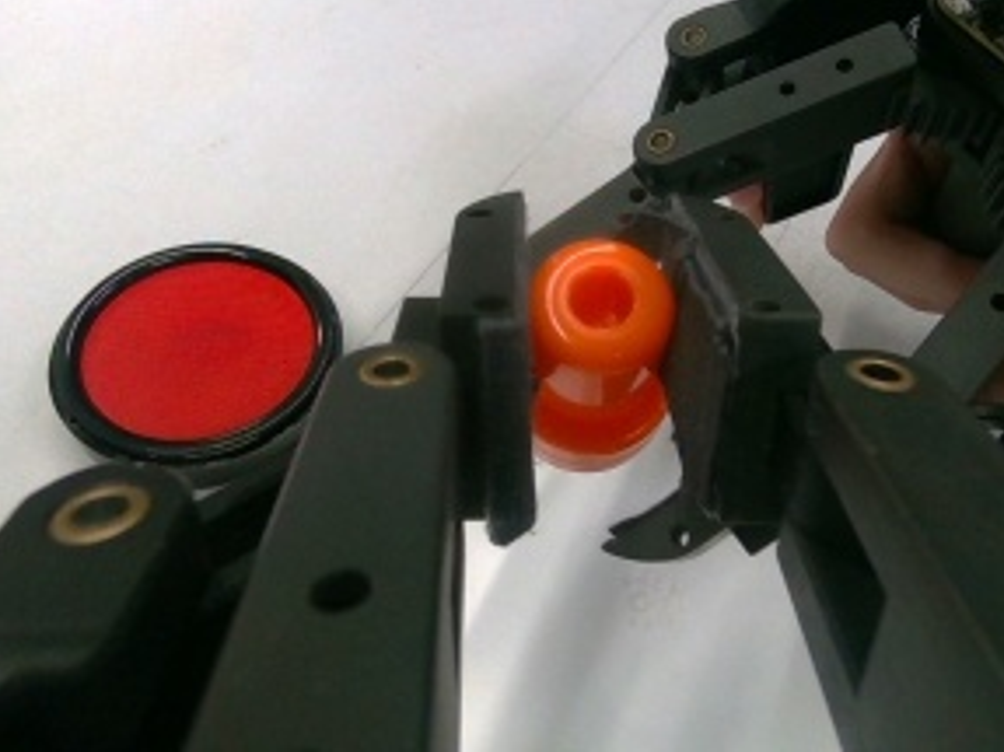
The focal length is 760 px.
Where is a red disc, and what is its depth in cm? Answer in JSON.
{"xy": [201, 341], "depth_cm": 19.0}
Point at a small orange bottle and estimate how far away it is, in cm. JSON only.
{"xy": [599, 288], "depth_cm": 10.5}
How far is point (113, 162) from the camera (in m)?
0.238
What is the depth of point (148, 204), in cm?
23.0
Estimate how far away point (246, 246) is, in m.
0.210
